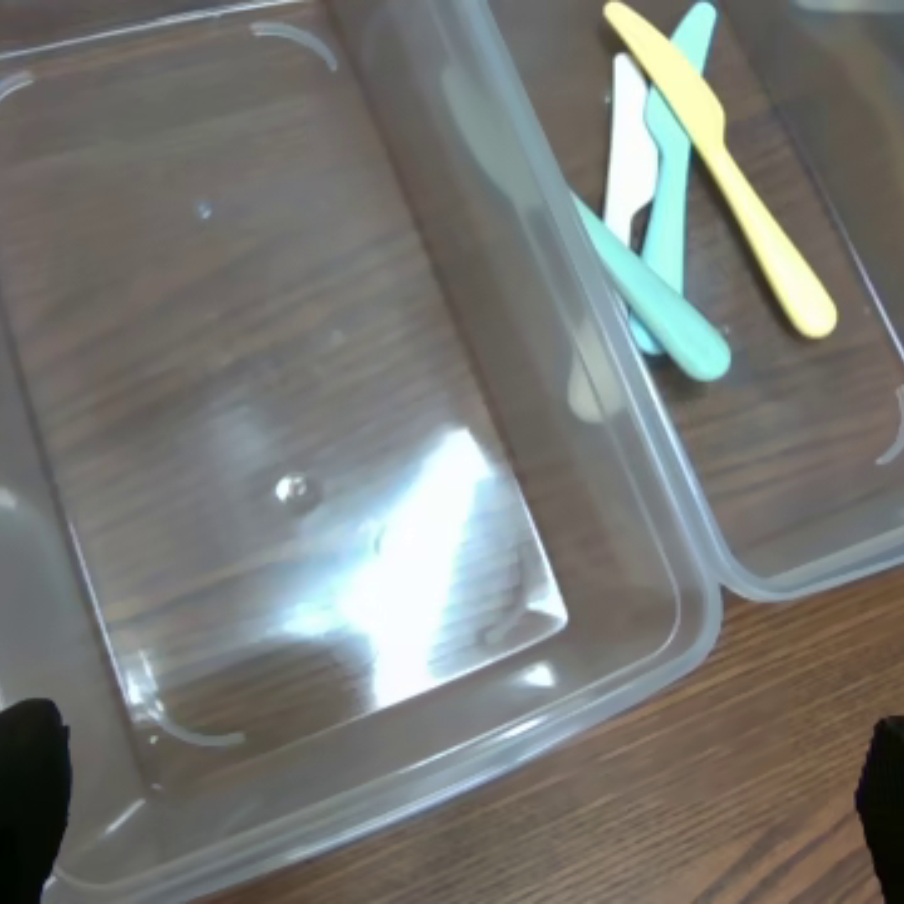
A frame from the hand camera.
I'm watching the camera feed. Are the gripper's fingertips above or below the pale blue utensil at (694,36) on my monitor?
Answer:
below
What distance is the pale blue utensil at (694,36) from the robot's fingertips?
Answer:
14.5 in
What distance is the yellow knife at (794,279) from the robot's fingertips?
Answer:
11.9 in
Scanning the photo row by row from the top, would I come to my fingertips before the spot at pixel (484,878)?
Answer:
yes
